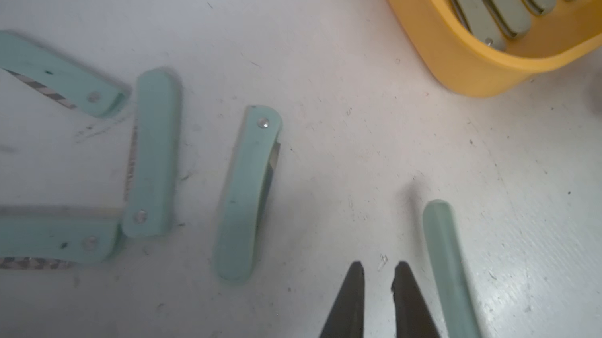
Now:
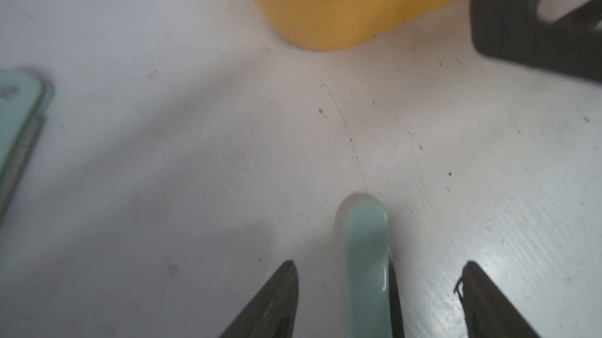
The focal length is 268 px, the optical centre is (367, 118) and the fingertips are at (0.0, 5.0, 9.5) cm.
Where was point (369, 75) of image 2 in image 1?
[502, 116]
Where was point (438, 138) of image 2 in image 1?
[557, 165]
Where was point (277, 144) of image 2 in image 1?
[443, 166]
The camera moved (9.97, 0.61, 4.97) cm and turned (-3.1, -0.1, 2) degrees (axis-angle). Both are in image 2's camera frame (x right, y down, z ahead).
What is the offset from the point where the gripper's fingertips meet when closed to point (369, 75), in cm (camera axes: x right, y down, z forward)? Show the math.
In image 1: (502, 116)
Lens distortion: small
Without the rotation = (502, 116) rotated by (3.1, 0.1, -2) degrees = (502, 97)
Parallax in x = 502 − 369 = 133 px
Pixels from centre = 502 − 367 = 135 px
Depth = (focal length × move right − pixels from centre × move ahead) ÷ parallax = (268 × 9.97 − 135 × 4.97) ÷ 133 = (2671.96 − 670.95) ÷ 133 = 2001.01 ÷ 133 = 15.0 cm
Right of the camera = (x − centre x) × depth ÷ focal length = (369 − 367) × 15.0 ÷ 268 = 0.1 cm
Down from the camera = (y − centre y) × depth ÷ focal length = (75 − 118) × 15.0 ÷ 268 = -2.4 cm
From the fingertips = (right, down, depth) − fingertips = (0.1, -2.4, 15.0) − (0.0, 5.0, 9.5) = (0.1, -7.4, 5.5) cm
Between the fingers? no
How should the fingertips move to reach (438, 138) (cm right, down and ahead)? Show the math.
In image 1: (557, 165)
Lens distortion: small
Without the rotation = (557, 165) rotated by (3.1, 0.1, -2) degrees = (558, 144)
Parallax in x = 558 − 438 = 120 px
Pixels from centre = 558 − 367 = 191 px
Depth = (focal length × move right − pixels from centre × move ahead) ÷ parallax = (268 × 9.97 − 191 × 4.97) ÷ 120 = (2671.96 − 949.27) ÷ 120 = 1722.69 ÷ 120 = 14.4 cm
Right of the camera ≈ 3.8 cm
Down from the camera ≈ 0.9 cm
From the fingertips = (right, down, depth) − fingertips = (3.8, 0.9, 14.4) − (0.0, 5.0, 9.5) = (3.8, -4.1, 4.9) cm
Between the fingers? no
